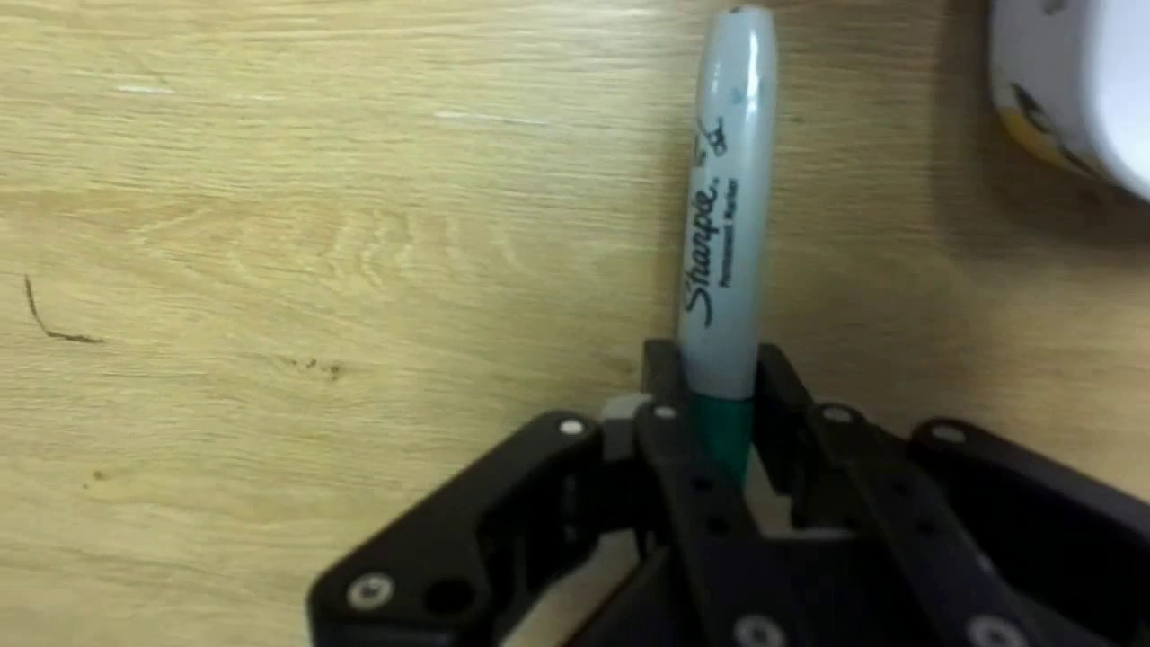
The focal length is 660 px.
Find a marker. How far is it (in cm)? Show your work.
Location: (737, 91)
Opposite edges: (685, 238), (765, 244)
Size in pixels = sqrt((765 - 685)^2 + (244 - 238)^2) = 80 px
Physical size ≈ 1.8 cm
Distance from the camera = focal length * physical size / size in pixels = 660 * 1.8 / 80 = 14.8 cm
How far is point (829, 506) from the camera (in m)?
0.115
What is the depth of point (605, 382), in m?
0.278
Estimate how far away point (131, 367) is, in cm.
29.4
